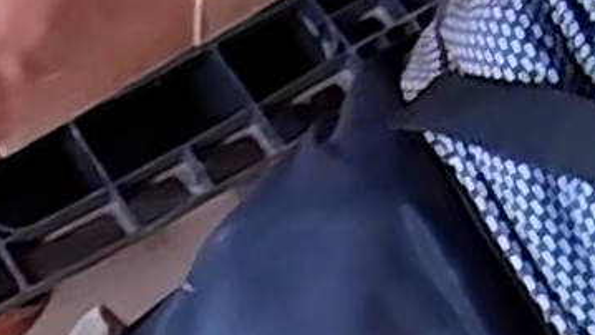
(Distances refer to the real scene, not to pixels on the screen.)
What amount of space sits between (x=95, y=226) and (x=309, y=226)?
1.753 ft

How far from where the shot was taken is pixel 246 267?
0.474m

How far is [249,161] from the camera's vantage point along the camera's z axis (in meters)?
1.012

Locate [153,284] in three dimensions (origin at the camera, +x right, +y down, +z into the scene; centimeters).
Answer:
(-13.5, 11.0, 106.6)

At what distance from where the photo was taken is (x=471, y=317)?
1.485 ft

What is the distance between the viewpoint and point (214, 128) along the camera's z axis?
978mm

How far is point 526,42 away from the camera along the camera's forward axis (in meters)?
0.469

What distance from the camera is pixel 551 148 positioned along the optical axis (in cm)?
44.6

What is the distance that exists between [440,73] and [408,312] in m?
0.113

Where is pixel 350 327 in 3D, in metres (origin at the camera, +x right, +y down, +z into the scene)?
(0.021, 0.064, 0.456)

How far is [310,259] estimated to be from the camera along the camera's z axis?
1.527 feet

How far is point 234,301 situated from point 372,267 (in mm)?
58

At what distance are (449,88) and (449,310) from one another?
0.315ft

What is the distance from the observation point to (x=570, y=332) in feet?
1.532

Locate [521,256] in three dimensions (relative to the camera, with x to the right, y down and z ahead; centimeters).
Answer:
(9.1, 3.6, 47.4)

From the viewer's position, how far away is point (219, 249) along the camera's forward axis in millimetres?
486

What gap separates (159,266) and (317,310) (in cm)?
62.2

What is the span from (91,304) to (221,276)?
1.944 feet
